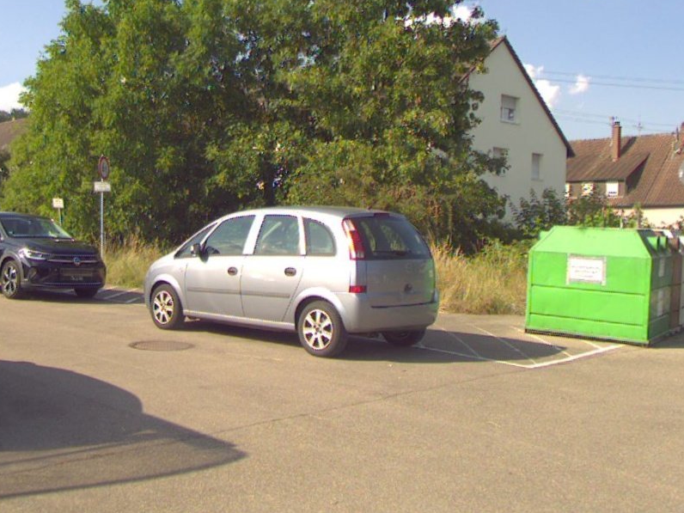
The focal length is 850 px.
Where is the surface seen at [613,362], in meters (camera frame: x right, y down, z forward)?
(2.85, 1.09, 10.11)

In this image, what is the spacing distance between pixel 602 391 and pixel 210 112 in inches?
1068

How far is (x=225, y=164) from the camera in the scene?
2675 centimetres

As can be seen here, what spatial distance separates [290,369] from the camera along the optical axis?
8370 mm

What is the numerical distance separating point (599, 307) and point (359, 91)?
14623 millimetres

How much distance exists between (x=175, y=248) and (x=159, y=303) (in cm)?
75

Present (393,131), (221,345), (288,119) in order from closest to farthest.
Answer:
(221,345) < (393,131) < (288,119)

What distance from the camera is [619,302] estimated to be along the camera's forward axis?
12081 millimetres

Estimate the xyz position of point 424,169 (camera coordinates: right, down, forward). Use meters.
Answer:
(2.16, -2.31, 24.44)

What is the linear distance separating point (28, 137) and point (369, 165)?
52.8 feet

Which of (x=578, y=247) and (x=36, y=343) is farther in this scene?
(x=578, y=247)

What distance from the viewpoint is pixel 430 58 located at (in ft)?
82.4

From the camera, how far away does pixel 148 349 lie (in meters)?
9.14

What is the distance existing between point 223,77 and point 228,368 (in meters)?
23.0

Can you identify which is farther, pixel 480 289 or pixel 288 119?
pixel 288 119

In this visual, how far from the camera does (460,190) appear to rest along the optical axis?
22.3m

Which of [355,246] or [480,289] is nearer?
[355,246]

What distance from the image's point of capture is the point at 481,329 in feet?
40.0

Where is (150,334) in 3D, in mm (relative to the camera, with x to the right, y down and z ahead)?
(-2307, 919, 10169)

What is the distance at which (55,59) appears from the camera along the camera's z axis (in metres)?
26.5

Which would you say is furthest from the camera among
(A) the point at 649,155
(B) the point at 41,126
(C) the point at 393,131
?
(A) the point at 649,155

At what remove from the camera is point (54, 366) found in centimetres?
781

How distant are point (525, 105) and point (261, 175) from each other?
23567mm
